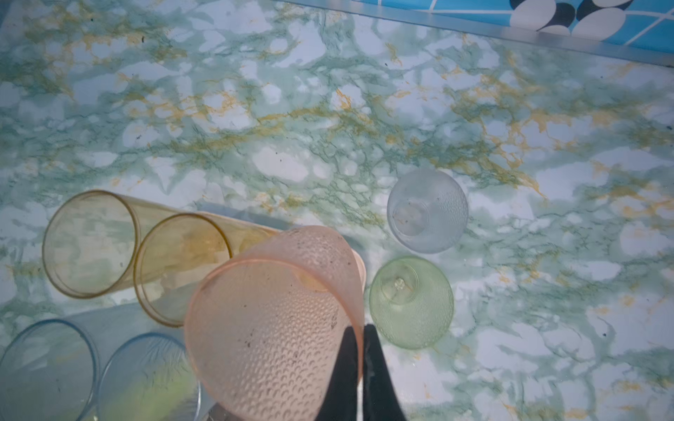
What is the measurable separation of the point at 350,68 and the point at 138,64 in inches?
13.53

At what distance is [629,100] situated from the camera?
0.33 meters

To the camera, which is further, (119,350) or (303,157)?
(303,157)

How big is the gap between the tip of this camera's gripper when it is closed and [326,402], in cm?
3.6

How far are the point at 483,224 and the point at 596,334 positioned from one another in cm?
18.1

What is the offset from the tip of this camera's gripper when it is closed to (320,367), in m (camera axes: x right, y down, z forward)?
(-0.017, 0.028, 0.025)

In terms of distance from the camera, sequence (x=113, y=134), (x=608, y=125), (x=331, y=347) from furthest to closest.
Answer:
(x=113, y=134) > (x=608, y=125) > (x=331, y=347)

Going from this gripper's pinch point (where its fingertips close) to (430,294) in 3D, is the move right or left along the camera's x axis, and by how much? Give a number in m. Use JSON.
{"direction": "right", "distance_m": 0.068}

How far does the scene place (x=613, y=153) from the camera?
0.32 m

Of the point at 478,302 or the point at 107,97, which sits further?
the point at 107,97

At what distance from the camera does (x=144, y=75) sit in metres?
0.38

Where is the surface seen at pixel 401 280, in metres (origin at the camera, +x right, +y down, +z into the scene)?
(0.042, 0.066, 0.218)

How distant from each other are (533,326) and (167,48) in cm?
65.3

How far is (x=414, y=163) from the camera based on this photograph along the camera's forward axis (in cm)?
33.1

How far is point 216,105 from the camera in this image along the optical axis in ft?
1.18

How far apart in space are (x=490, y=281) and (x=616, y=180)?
21.2 cm

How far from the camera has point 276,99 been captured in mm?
356

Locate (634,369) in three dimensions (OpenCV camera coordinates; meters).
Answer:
(0.335, 0.189, 0.282)

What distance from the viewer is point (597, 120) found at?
324 millimetres

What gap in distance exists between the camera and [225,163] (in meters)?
0.35

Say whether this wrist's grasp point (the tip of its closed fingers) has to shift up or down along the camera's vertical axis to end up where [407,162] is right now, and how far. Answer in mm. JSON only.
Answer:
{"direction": "up", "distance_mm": 105}

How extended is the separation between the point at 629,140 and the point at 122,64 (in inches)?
29.98

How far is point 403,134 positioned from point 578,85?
0.25 m

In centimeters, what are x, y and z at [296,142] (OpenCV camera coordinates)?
(-8.7, -8.4, 34.5)

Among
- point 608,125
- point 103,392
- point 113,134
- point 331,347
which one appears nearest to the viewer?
point 331,347

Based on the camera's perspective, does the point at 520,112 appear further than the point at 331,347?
Yes

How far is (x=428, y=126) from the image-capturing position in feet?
1.10
